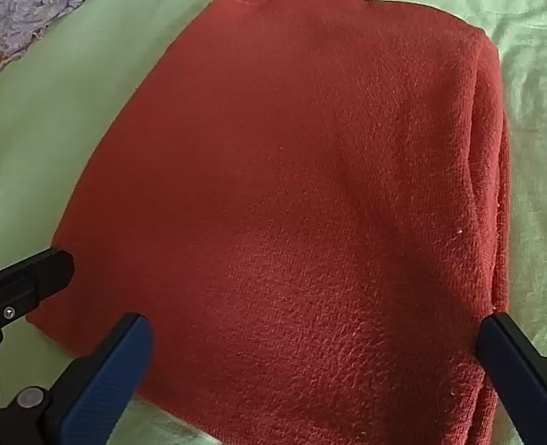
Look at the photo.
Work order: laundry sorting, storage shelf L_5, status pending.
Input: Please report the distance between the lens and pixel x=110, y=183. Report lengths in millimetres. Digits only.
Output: 214
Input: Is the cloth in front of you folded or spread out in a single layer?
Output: It is folded, with layers visible along its right edge.
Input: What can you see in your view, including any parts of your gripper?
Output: Red cloth, green sheet, gripper fingers, patterned purplish-grey patch in the corner
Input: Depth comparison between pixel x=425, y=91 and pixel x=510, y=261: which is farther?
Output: pixel x=425, y=91
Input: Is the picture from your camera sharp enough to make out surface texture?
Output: Yes, fairly sharp
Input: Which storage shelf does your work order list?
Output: L_5
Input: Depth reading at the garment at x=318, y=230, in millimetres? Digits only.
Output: 163
